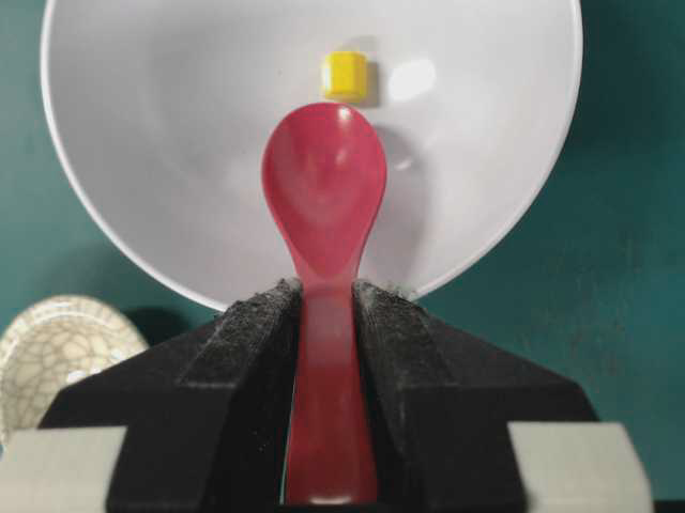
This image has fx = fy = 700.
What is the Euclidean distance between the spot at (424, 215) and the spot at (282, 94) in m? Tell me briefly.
About 0.072 metres apart.

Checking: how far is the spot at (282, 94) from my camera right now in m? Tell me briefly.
The camera is 0.255 metres from the spot at (282, 94).

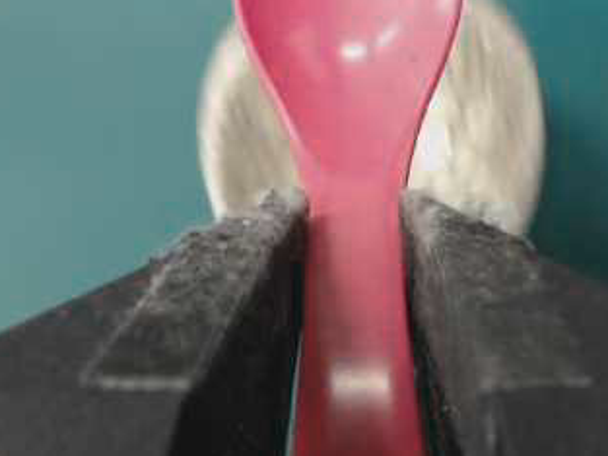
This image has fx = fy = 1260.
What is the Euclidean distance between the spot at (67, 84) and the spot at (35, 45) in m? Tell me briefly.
About 0.018 metres apart.

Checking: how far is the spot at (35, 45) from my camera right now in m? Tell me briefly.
The camera is 0.297 metres from the spot at (35, 45).

